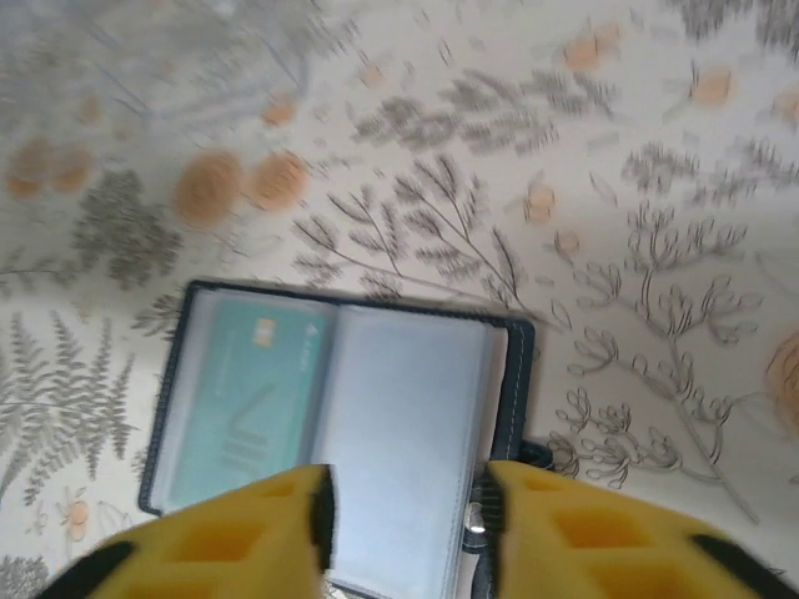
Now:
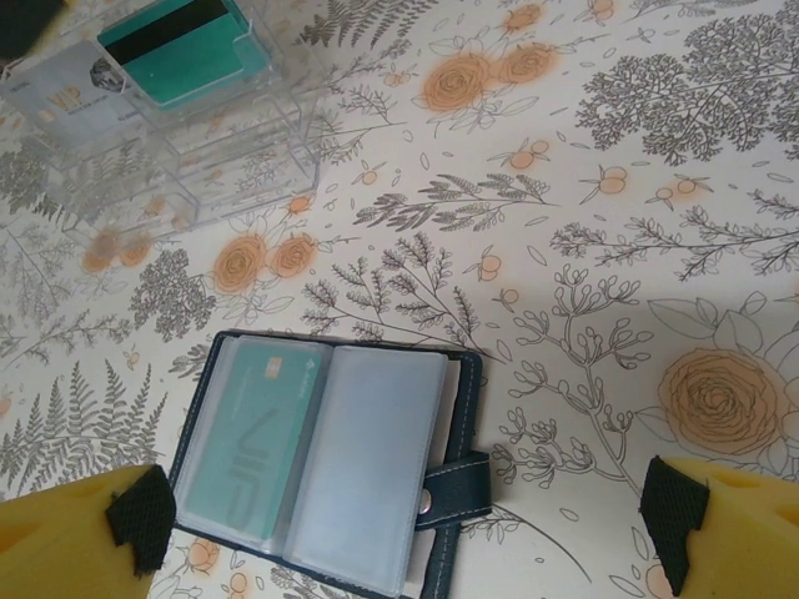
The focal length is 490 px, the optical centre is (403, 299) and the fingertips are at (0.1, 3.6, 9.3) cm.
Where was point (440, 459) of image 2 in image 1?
[486, 455]
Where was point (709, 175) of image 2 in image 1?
out of view
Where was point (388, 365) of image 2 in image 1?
[413, 334]
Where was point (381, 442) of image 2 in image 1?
[410, 433]
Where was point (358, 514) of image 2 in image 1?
[387, 519]
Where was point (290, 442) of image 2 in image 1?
[293, 426]
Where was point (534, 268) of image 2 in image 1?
[601, 206]
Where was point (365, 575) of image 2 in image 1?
[399, 591]
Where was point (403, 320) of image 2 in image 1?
[426, 270]
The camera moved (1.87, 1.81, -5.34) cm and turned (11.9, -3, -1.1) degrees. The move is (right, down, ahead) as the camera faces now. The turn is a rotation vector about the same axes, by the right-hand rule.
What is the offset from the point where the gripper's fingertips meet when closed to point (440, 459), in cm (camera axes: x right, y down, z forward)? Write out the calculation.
Match in image 1: (486, 455)
Lens distortion: small
Without the rotation = (486, 455) rotated by (-11.9, 3, 1.1) degrees = (518, 582)
Parallax in y = 582 - 459 = 123 px
Pixels from centre = 582 - 299 = 283 px
Depth = (focal length · move down - pixels from centre · move ahead) / parallax = (490 · 1.81 - 283 · (-5.34)) / 123 = (886.9 - (-1511.22)) / 123 = 2398.12 / 123 = 19.5 cm
Right of the camera = (x - centre x) · depth / focal length = (440 - 403) · 19.5 / 490 = 1.5 cm
Down from the camera = (y - centre y) · depth / focal length = (459 - 299) · 19.5 / 490 = 6.4 cm
Offset = (right, down, depth) - fingertips = (1.5, 6.4, 19.5) - (0.1, 3.6, 9.3) = (1.4, 2.8, 10.2) cm
If I closed now, would that point be between the fingertips? no
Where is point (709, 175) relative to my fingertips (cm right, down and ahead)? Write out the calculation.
Match in image 1: out of view, so can't triangulate
Depth by eye ≈ 20.8 cm
Right of the camera ≈ 13.2 cm
Down from the camera ≈ -5.3 cm
Offset = (right, down, depth) - fingertips = (13.2, -5.3, 20.8) - (0.1, 3.6, 9.3) = (13.1, -8.9, 11.5) cm
If I closed now, would that point be between the fingertips? no
